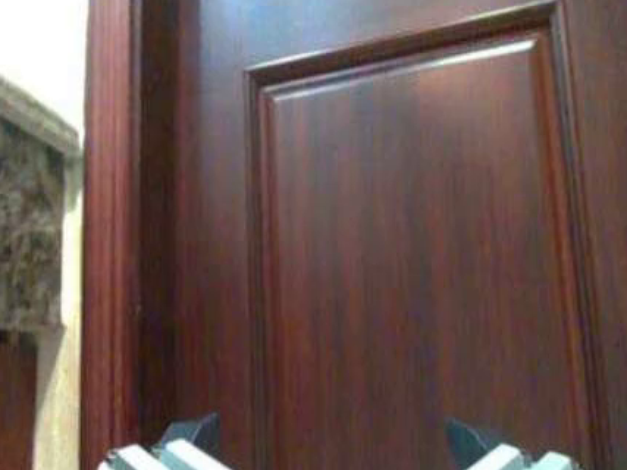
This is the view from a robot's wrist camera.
Input: What's the length of the vector from the spot at (595, 357) to the spot at (294, 284) (mm)? Leave out the unit.
Output: 403
Input: Determine whether the spot at (294, 284) is positioned at a distance of less than 2000 mm from the camera.
Output: yes
Input: How far back from the lens is the spot at (63, 413) (mm)? Leave out the unit.
Output: 661
Input: Could you figure out which of the spot at (595, 357) and the spot at (206, 11) is farther away?
Output: spot at (206, 11)
Input: Along the viewing direction, how far away is the spot at (27, 467) (mm)? Leave out the unit.
Output: 641
